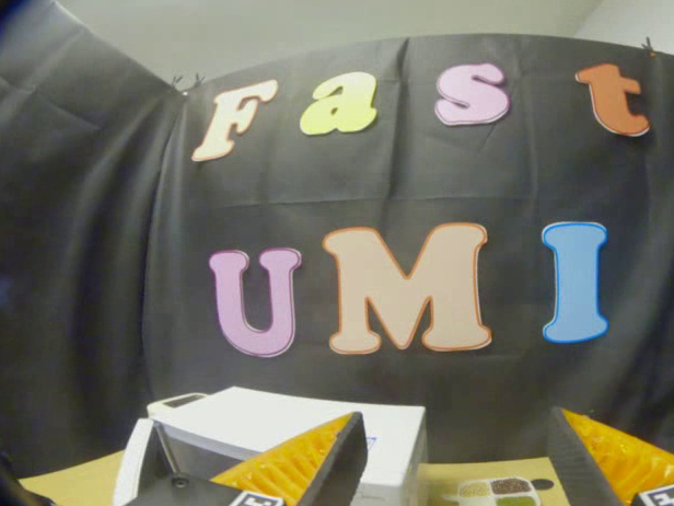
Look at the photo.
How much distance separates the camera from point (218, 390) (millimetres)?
890 mm

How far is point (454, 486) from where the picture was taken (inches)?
21.7 in

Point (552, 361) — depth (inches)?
25.0 in

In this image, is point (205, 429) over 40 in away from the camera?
No

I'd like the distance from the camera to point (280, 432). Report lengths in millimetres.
463 mm

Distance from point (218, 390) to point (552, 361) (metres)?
0.874 m

